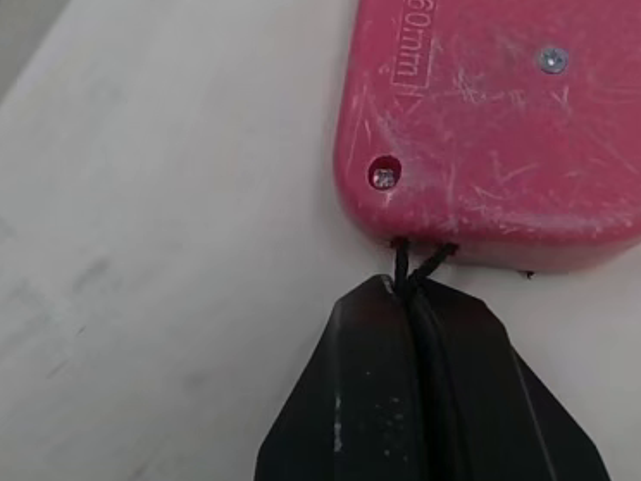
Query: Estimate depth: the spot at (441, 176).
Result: approx. 3.6 in
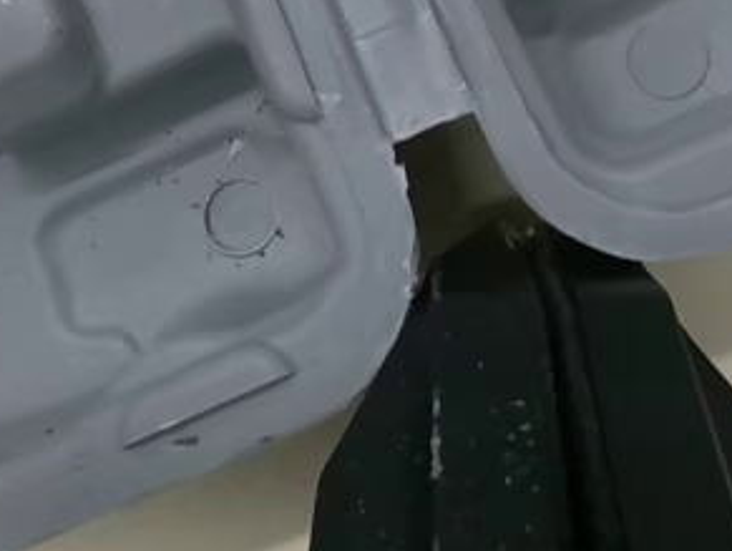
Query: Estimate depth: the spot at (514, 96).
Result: approx. 3.1 in
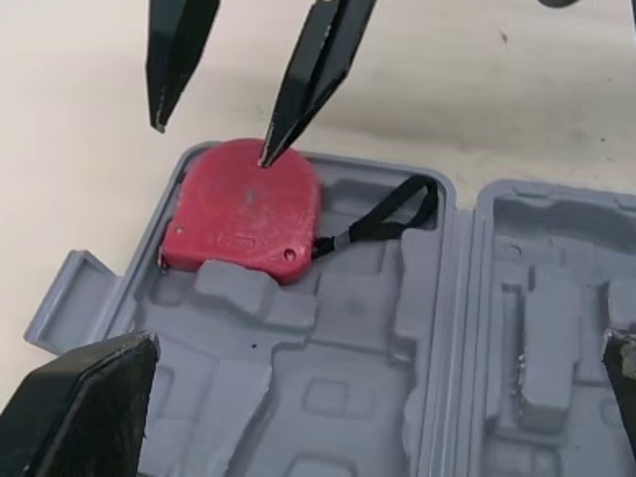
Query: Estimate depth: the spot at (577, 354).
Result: approx. 8.8 in
